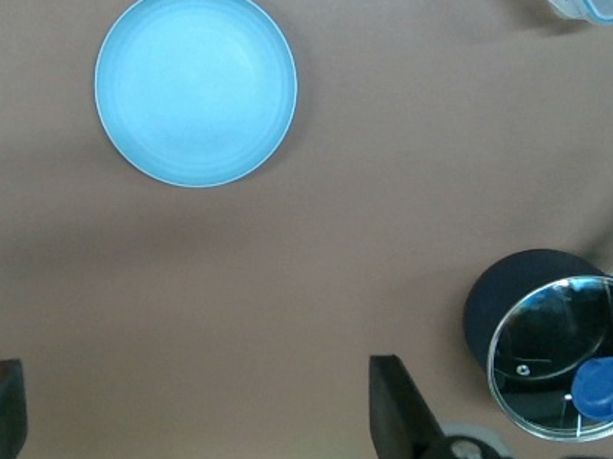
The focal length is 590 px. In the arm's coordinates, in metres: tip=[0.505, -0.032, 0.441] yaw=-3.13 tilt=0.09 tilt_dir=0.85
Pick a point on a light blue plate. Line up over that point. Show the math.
Light blue plate: at (195, 85)
Going straight down, the gripper lands at: (247, 133)
Error right in the image: about -0.052 m
Error up in the image: about 0.049 m
Image right, in the arm's axes = (cos(yaw), sin(yaw)) = (cos(-3.13), sin(-3.13)) = (-1.000, -0.012)
Image up, in the arm's axes = (-sin(yaw), cos(yaw)) = (0.012, -1.000)
Move = error right * image right + error up * image up = -0.052 * (-1.000, -0.012) + 0.049 * (0.012, -1.000) = (0.053, -0.048) m
Target = tip + move = (0.505, -0.032) + (0.053, -0.048) = (0.558, -0.080) m
Length of the move = sqrt(0.053^2 + (-0.048)^2) = 0.072 m
Lined up before moving (within 0.02 m)? 0.072 >= 0.02, so no
